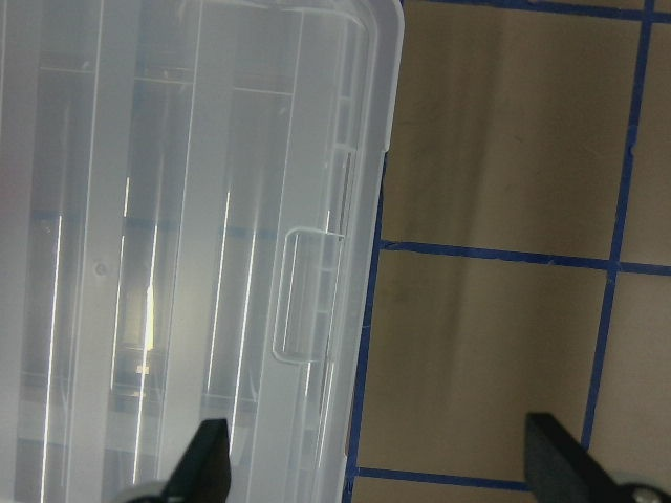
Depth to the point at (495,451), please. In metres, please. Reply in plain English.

From the viewpoint of this photo, the point at (495,451) is 0.496 m away.

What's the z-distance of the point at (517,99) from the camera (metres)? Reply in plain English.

The distance from the camera to the point at (517,99) is 0.458 m.

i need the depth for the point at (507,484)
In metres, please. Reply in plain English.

From the lens, the point at (507,484) is about 0.500 m away.

